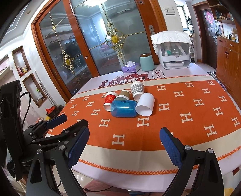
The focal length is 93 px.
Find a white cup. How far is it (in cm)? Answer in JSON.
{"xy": [145, 104], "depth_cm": 34.8}
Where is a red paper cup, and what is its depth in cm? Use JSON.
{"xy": [109, 101], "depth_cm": 44.2}
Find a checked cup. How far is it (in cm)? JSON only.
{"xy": [137, 90], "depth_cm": 43.4}
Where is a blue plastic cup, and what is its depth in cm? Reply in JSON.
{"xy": [123, 108], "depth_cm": 37.9}
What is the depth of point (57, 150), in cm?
6.1
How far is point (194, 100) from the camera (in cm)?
34.4
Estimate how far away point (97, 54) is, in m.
0.862
